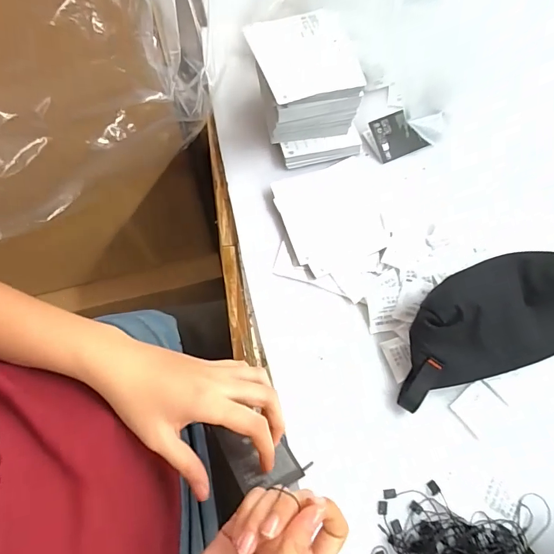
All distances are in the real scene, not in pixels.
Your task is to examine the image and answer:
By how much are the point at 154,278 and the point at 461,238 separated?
615mm

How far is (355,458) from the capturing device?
0.349 m

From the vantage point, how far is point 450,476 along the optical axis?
352 mm

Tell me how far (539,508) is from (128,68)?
0.532 metres

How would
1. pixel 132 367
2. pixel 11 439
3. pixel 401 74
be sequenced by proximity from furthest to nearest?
pixel 401 74, pixel 132 367, pixel 11 439

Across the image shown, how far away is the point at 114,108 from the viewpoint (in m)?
0.406

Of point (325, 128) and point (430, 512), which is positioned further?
point (325, 128)

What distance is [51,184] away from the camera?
478 mm

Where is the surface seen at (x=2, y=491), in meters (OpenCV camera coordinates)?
(-0.156, 0.122, 0.230)

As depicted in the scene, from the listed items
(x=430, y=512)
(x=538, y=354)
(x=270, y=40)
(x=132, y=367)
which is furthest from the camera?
(x=270, y=40)

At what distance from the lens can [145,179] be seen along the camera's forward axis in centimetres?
58.3

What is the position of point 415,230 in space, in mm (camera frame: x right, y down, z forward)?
(149, -50, 437)

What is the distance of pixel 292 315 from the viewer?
405mm

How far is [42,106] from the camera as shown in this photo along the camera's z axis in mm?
388

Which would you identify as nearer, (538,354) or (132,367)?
(132,367)

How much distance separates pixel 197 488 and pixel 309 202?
0.954 ft

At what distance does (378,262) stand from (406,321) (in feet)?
0.216

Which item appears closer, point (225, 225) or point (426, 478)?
point (426, 478)

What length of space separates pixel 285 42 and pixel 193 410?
0.385 metres

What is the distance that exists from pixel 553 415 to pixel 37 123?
577mm

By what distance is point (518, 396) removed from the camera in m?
0.386

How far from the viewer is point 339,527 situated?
10.65 inches

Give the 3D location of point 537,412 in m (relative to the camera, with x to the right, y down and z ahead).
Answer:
(0.247, 0.129, 0.385)
